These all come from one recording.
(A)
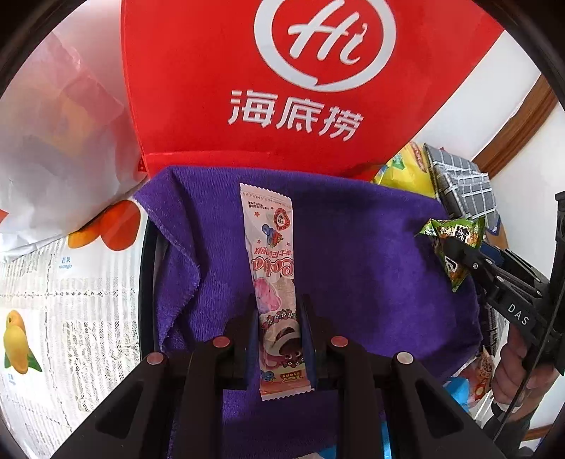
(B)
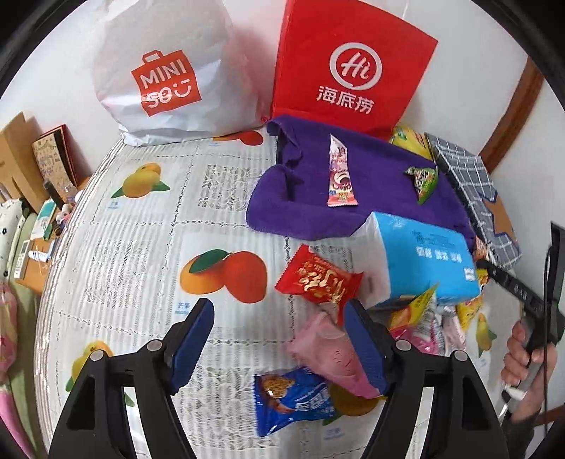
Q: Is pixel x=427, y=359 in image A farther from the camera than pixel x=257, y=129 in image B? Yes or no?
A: no
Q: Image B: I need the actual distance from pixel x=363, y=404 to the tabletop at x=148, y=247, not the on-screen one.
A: 26.1 cm
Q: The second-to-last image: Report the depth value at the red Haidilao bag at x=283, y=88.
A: 10.9 cm
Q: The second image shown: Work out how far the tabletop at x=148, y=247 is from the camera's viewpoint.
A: 19.8 cm
